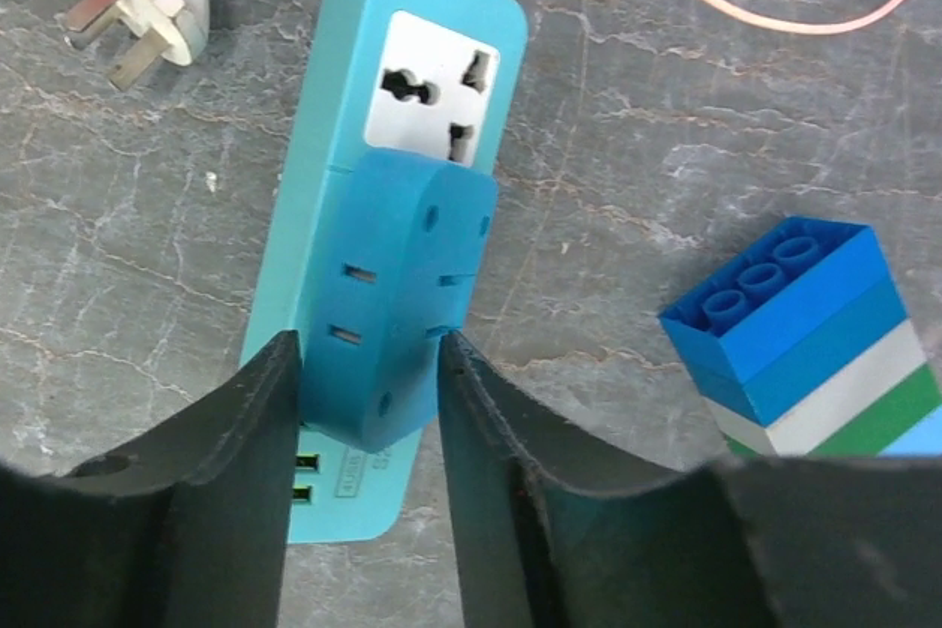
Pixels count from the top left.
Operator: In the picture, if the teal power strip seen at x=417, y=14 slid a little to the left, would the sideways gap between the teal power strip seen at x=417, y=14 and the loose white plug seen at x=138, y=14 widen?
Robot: No
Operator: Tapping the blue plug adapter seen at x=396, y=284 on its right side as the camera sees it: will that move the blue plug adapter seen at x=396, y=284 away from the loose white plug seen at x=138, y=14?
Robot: No
